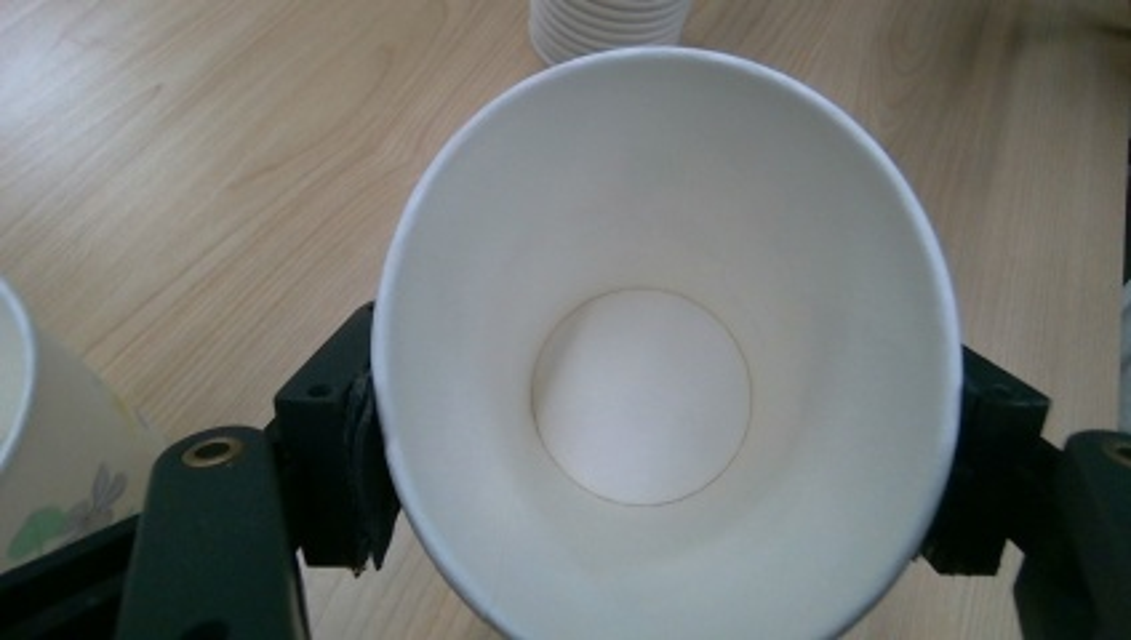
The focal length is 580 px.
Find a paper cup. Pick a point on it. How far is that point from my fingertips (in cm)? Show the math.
Where the fingertips would meet: at (616, 330), depth ~ 11.2 cm
Paper cup: at (668, 348), depth ~ 13.0 cm
Forward = object depth - fingertip depth = 13.0 - 11.2 = 1.8 cm
Right of the fingertips ~ 1.3 cm
Down from the fingertips ~ 0.4 cm
Total distance = sqrt(forward**2 + right**2 + down**2) = sqrt(1.8**2 + 1.3**2 + 0.4**2) = 2.3 cm
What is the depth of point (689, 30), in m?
0.300
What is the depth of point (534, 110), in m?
0.083
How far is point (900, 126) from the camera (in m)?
0.291
